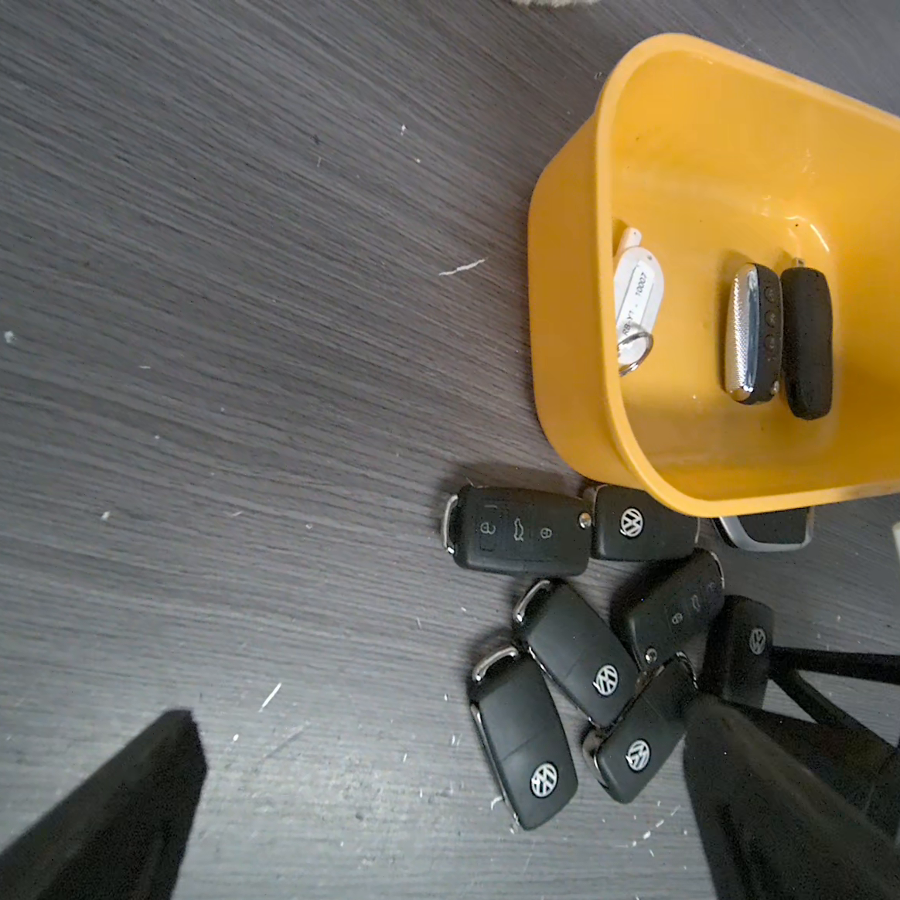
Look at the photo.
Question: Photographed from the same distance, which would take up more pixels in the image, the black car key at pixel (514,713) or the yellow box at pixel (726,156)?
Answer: the yellow box

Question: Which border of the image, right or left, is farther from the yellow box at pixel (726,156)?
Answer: left

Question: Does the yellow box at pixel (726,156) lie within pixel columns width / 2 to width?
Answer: yes

